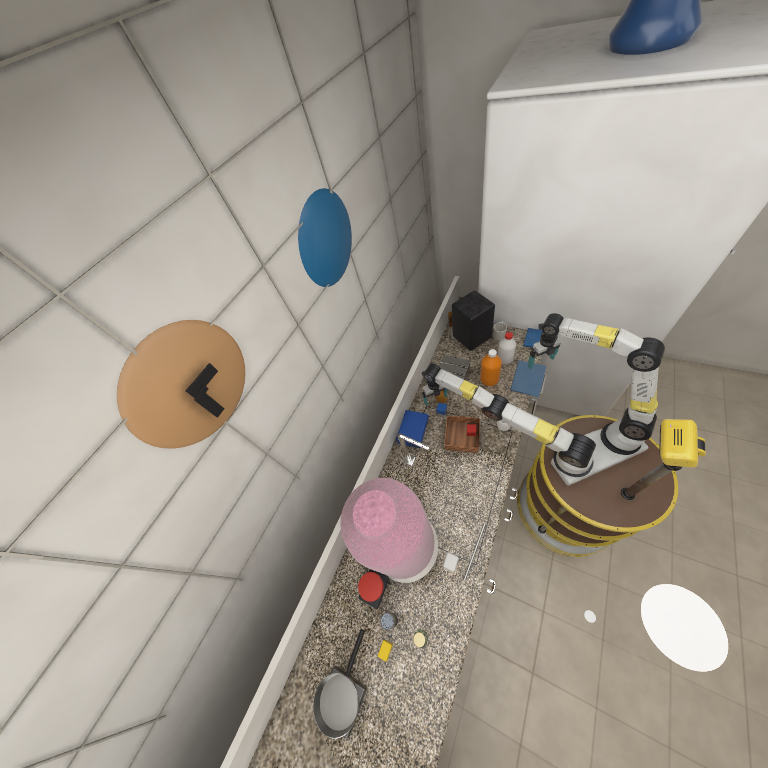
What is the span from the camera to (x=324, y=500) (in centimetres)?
215.8

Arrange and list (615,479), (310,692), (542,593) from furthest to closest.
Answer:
(542,593) → (615,479) → (310,692)

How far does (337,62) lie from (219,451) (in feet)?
5.369

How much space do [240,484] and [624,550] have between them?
94.07 inches

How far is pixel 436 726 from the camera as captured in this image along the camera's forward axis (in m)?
1.206

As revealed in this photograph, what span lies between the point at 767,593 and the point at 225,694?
3071mm

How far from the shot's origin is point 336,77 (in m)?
1.334

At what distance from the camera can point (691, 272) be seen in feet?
4.800

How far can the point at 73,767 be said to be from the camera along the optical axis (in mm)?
1044

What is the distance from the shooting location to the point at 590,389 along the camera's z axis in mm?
2344

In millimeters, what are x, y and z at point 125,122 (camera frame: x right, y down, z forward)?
(-613, -620, 769)

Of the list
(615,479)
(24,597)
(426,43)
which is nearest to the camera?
(24,597)

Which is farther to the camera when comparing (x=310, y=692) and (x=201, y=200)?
(x=310, y=692)

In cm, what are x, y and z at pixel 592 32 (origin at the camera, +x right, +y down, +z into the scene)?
(89.7, -151.2, 139.4)

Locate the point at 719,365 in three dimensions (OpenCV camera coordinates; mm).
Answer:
(2746, -151, 2652)

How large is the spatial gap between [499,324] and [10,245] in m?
2.100

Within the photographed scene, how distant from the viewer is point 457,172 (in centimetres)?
228.7

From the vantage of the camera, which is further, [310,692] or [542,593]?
[542,593]

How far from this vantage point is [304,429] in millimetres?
1747

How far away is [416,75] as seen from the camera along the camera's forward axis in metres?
1.889

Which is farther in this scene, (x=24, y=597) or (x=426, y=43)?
(x=426, y=43)

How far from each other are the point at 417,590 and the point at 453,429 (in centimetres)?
81.1

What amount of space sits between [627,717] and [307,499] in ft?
6.774
